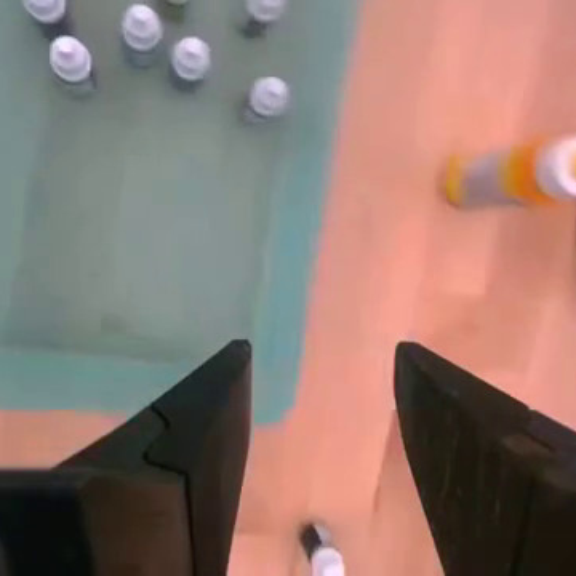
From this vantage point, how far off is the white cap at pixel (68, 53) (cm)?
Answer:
23.4 cm.
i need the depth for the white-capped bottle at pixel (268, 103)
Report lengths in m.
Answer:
0.261 m.
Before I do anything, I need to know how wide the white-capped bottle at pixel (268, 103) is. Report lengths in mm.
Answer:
21 mm.
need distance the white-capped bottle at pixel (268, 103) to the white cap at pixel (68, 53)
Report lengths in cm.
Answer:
9.5 cm.
